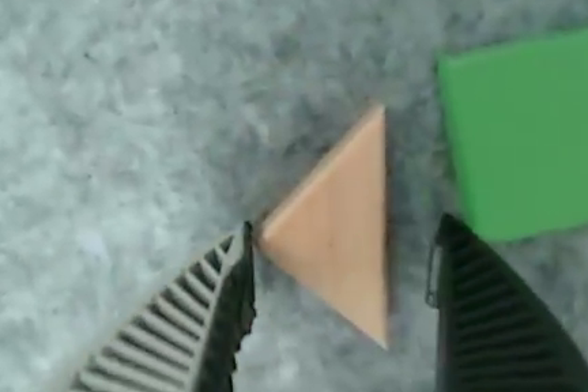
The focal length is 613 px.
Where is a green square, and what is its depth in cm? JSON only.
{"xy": [551, 127], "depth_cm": 10.8}
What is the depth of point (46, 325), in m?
0.125
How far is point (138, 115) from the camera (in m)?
0.115
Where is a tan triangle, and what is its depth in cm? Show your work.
Location: (347, 267)
Edge pixels: (261, 227), (387, 225)
Apparent span = √((387 - 261)² + (227 - 225)²) = 126 px
True span ≈ 2.3 cm
Distance = focal length × true span / apparent span = 613 × 2.3 / 126 = 11.2 cm
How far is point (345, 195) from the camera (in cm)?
11.1
